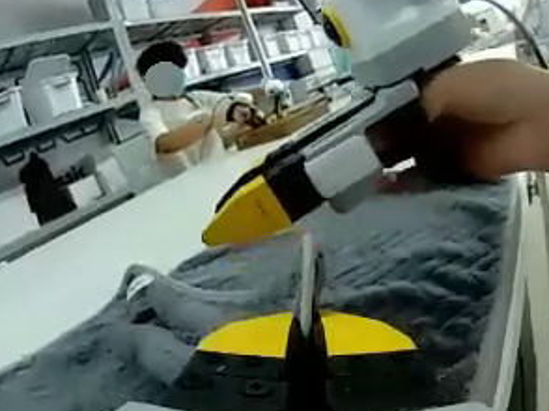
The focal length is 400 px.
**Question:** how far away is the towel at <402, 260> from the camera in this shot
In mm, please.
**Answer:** ~272 millimetres.

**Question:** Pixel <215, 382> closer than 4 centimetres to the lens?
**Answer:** No.

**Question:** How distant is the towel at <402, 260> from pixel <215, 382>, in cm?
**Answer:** ~21.8 centimetres.

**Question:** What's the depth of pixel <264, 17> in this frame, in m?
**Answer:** ~4.035 metres.

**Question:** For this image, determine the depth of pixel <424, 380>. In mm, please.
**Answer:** ~76 millimetres.

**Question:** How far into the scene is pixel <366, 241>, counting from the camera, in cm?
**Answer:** ~32.8 centimetres.

